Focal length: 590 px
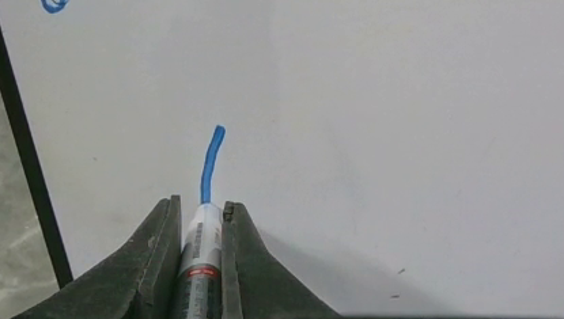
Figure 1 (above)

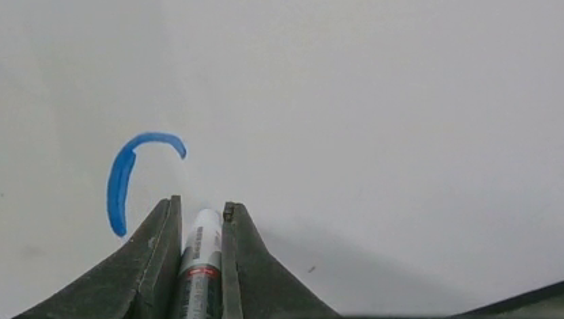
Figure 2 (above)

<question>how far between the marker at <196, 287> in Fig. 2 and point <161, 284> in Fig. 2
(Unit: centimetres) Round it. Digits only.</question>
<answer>1</answer>
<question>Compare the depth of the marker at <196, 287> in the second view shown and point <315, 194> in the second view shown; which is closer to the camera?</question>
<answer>marker at <196, 287> in the second view shown</answer>
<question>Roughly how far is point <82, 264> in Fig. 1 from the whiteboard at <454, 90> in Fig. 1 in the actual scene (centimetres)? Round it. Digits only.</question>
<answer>14</answer>
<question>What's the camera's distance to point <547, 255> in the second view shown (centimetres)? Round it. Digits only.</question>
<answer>25</answer>
